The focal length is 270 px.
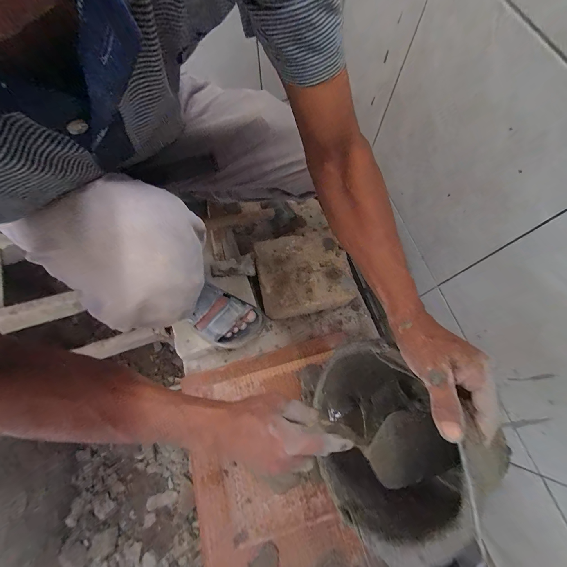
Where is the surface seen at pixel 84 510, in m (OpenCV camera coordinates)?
(-0.816, 0.933, 1.104)

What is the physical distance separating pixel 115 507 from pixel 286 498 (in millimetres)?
1107

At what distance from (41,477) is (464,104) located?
70.09 inches

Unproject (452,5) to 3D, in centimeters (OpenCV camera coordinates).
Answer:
(25.3, -41.6, 40.2)

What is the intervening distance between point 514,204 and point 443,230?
0.149m

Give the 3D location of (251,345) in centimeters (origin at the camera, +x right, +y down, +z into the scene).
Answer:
(-7.9, 15.3, 66.7)

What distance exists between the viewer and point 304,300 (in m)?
0.637

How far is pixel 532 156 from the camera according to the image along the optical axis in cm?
36.5

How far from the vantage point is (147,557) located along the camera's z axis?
1.083 meters

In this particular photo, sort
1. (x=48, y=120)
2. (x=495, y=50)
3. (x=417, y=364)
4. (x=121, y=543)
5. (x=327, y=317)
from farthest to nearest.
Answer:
(x=121, y=543) > (x=327, y=317) > (x=495, y=50) > (x=417, y=364) > (x=48, y=120)

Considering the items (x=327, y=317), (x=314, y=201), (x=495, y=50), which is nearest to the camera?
(x=495, y=50)

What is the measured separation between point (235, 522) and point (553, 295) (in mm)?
654

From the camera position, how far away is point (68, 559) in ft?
3.488

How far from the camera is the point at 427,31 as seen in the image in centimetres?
46.2

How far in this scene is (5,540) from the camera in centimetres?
88.5

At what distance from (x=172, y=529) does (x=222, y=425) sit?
1.297 m

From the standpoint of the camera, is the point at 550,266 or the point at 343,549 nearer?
the point at 550,266

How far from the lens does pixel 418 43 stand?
486 millimetres

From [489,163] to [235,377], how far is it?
619mm

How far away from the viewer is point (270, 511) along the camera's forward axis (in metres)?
0.502

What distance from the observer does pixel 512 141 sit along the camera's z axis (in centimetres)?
38.0

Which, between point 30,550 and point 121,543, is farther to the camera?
point 121,543

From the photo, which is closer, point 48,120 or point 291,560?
point 48,120
